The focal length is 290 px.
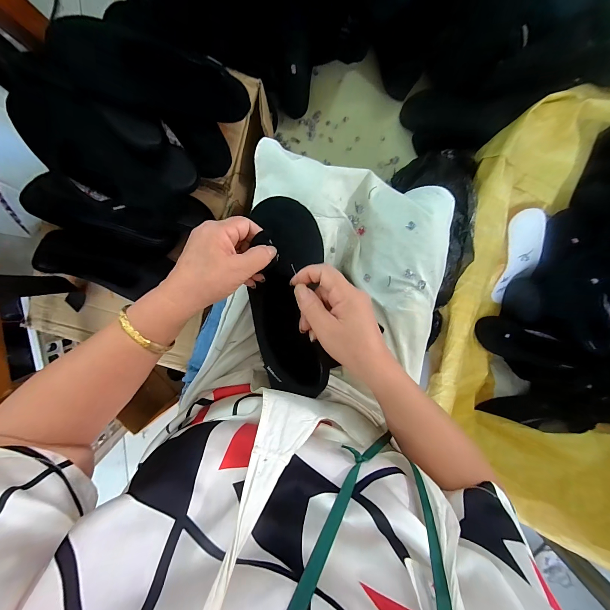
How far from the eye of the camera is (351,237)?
0.45 metres

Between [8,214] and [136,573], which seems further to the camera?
[8,214]

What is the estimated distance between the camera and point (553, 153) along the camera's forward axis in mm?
613

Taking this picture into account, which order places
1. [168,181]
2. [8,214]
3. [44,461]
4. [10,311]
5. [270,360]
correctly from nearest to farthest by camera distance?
[44,461]
[270,360]
[168,181]
[10,311]
[8,214]

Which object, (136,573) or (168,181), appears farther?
(168,181)

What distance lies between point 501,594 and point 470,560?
21 millimetres

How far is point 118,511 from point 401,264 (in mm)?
385

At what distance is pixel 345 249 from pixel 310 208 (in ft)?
0.33

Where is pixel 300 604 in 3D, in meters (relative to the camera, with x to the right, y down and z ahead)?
(-0.003, 0.163, 0.154)

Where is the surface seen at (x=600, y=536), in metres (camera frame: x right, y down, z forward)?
(0.663, 0.519, 0.629)

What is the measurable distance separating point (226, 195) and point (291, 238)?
276 millimetres

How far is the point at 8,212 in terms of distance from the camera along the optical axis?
0.70m

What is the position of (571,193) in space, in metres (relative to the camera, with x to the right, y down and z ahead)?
(0.659, -0.276, 0.705)

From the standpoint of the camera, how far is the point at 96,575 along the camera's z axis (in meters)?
0.15

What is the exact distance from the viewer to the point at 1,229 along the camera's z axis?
74.7cm

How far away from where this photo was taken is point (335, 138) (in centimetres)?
79.2

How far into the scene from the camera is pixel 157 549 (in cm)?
16.8

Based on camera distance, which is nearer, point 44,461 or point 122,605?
point 122,605

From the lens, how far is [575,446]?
72.6 cm

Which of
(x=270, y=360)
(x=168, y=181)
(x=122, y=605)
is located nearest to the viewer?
(x=122, y=605)

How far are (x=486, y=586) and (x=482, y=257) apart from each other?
57.0 cm

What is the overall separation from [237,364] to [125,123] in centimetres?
39.1

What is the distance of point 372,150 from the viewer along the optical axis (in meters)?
0.80
